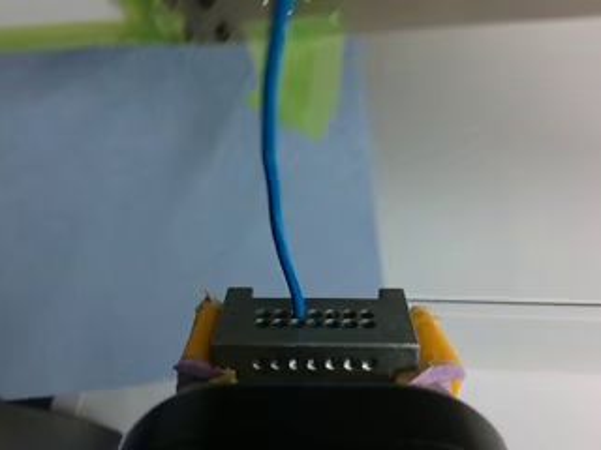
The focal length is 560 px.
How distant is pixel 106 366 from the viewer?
79.7 cm

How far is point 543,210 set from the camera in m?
0.761

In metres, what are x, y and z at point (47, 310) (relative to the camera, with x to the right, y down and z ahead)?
(-0.325, 0.110, 0.733)

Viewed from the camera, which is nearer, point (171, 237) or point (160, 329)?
point (171, 237)

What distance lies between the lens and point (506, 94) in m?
0.675

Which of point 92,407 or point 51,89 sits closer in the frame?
point 51,89

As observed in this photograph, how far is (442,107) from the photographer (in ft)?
2.249

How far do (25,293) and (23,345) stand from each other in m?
0.096

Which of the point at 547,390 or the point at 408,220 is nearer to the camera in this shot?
the point at 408,220

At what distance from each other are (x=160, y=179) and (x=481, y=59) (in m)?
0.386

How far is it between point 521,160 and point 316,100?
408mm

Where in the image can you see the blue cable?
(273,169)

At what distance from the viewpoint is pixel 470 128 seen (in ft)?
2.297

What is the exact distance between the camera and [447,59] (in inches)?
25.43

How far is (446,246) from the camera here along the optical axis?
794mm

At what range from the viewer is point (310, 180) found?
2.108 ft

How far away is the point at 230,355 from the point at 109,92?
521 mm

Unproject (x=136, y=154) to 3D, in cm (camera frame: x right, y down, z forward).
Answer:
(-17.8, -7.6, 61.9)
